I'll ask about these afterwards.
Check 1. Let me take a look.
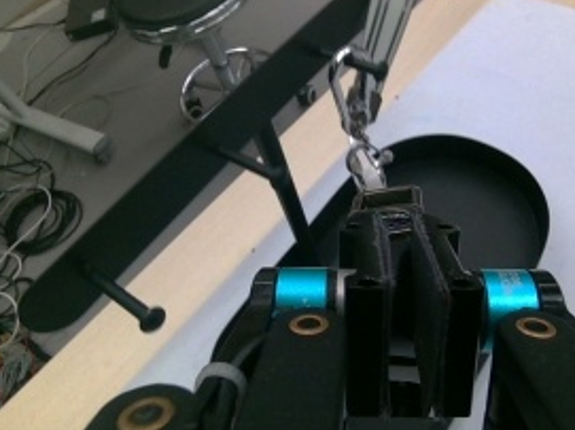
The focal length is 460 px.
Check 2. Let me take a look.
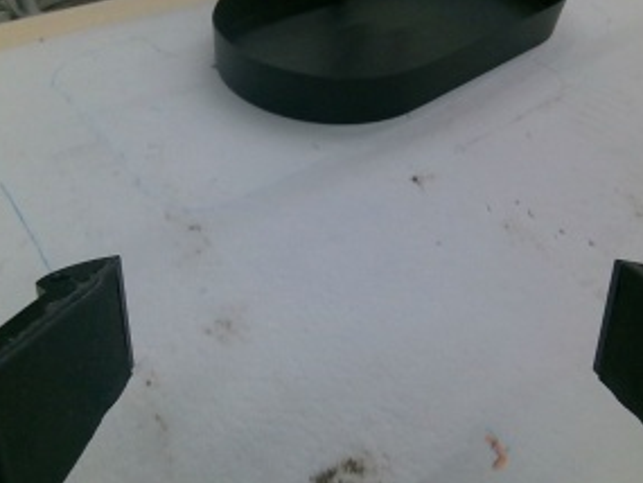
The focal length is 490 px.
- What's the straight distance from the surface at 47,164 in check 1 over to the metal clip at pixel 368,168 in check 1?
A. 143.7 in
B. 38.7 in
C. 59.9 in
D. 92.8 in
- C
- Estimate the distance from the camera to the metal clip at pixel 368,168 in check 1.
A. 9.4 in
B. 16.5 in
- A
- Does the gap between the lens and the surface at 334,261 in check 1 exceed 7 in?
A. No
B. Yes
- B
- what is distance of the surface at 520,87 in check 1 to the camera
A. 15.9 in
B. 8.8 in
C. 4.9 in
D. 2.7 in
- A
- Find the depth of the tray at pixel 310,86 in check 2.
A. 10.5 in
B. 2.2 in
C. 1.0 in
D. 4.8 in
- A
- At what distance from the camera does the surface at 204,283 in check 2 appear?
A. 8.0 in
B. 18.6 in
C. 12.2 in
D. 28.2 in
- A
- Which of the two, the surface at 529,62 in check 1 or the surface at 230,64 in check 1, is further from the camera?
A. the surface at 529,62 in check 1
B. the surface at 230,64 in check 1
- B
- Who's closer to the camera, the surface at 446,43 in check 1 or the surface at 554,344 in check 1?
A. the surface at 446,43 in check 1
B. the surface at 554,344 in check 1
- B
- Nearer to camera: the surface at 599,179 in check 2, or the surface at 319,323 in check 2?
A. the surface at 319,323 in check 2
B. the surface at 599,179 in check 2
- A
